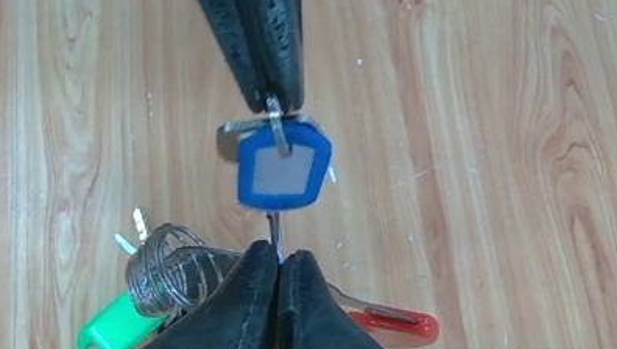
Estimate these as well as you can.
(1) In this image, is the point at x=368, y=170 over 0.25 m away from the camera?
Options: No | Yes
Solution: Yes
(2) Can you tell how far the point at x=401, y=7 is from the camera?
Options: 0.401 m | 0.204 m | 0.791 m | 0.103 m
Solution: 0.401 m
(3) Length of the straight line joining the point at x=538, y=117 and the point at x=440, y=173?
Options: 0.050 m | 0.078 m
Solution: 0.078 m
